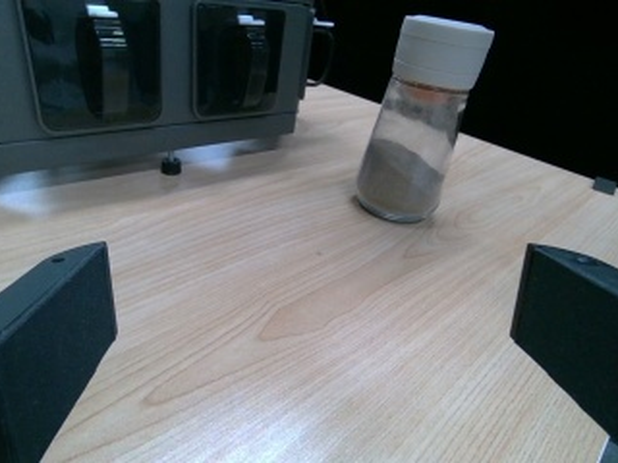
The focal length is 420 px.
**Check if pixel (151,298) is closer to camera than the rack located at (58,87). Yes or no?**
Yes

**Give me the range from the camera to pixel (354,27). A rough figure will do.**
129 cm

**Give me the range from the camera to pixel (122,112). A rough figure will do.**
27 cm

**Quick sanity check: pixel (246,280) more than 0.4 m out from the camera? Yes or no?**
No

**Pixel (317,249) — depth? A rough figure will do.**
28 cm

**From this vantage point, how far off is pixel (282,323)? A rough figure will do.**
21 cm

